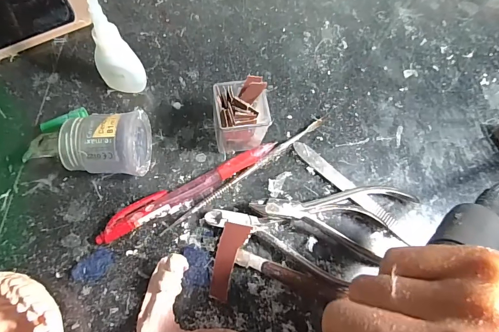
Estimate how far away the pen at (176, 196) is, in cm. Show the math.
Opposite edges: (101, 232), (265, 155)
Physical size across the view ≈ 12.8 cm
Size in the image = √((265 − 101)² + (232 − 155)²) = 181 px
Focal length ≈ 340 px
Distance = focal length × physical size / size in the image = 340 × 12.8 / 181 = 24.0 cm
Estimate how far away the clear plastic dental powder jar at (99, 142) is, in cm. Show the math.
Opposite edges: (57, 142), (152, 142)
Physical size across the view ≈ 6.6 cm
Size in the image = 152 − 57 = 95 px
Distance = focal length × physical size / size in the image = 340 × 6.6 / 95 = 23.6 cm
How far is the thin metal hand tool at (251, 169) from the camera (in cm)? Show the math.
Opposite edges: (159, 234), (323, 118)
Physical size across the view ≈ 15.0 cm
Size in the image = √((323 − 159)² + (234 − 118)²) = 201 px
Distance = focal length × physical size / size in the image = 340 × 15.0 / 201 = 25.4 cm
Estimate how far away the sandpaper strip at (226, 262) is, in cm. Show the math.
Opposite edges: (239, 224), (212, 297)
Physical size across the view ≈ 5.2 cm
Size in the image = √((239 − 212)² + (297 − 224)²) = 78 px
Distance = focal length × physical size / size in the image = 340 × 5.2 / 78 = 22.7 cm
